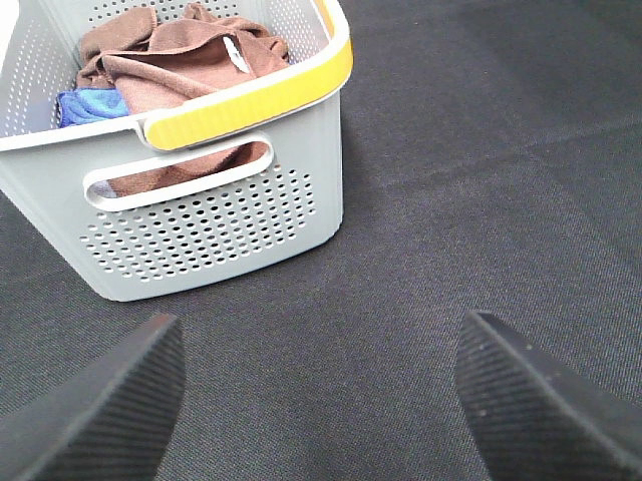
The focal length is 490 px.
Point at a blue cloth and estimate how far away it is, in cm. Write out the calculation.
Location: (88, 104)
Opposite edges: (57, 110), (122, 98)
Apparent span = √((122 - 57)² + (110 - 98)²) = 66 px
Physical span ≈ 6.4 cm
Distance = focal length · physical span / apparent span = 490 · 6.4 / 66 = 47.5 cm
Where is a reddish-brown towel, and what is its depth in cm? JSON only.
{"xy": [191, 54], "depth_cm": 50.8}
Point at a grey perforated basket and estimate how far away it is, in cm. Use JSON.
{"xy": [210, 220], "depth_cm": 36.7}
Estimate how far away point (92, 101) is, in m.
0.485
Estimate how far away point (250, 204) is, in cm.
36.8
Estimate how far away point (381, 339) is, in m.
0.382
